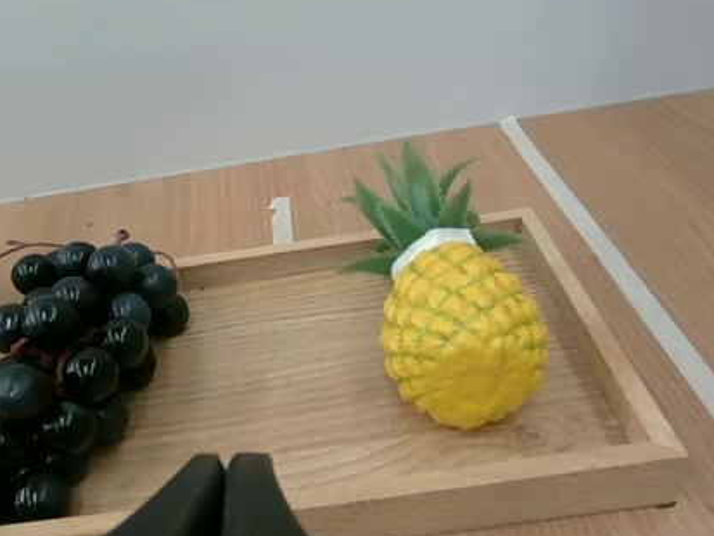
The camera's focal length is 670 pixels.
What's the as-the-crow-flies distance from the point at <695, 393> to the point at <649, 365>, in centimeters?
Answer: About 2.1 cm.
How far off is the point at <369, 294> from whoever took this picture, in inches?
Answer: About 12.9 in.
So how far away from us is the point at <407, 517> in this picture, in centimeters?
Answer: About 22.2 cm.
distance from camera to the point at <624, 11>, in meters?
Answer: About 0.454 m.
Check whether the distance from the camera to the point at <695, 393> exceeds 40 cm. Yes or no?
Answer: No.
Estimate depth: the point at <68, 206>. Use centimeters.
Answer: About 45.9 cm.
